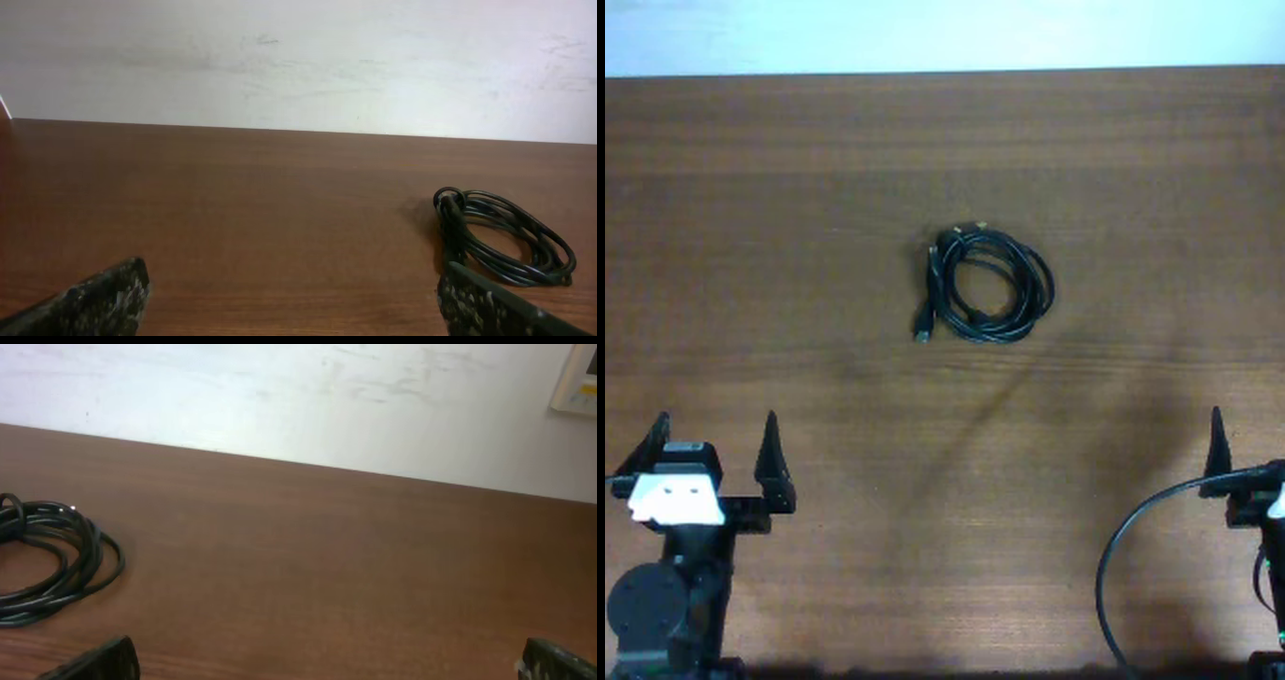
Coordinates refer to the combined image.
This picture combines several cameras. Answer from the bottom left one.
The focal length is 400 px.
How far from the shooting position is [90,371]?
1.920 ft

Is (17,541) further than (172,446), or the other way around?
(172,446)

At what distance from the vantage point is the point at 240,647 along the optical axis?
306 millimetres

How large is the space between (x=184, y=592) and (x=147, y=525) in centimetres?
11.9

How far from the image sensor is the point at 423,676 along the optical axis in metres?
0.295

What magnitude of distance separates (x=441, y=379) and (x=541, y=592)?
0.317m

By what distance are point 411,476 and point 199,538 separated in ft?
1.175

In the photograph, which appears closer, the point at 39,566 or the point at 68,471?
the point at 39,566

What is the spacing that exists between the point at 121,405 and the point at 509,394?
57.1 cm

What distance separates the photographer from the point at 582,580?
42.2 cm

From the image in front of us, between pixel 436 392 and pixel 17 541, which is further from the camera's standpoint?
pixel 436 392

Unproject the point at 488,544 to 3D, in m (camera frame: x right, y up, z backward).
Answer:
(0.236, -0.041, -0.470)

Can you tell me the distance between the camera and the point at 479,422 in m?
0.569

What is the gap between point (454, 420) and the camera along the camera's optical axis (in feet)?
1.876

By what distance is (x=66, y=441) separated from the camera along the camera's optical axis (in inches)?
23.76

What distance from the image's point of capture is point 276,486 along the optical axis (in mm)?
546

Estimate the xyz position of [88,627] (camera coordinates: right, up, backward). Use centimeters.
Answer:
(-15.8, -8.8, -31.1)
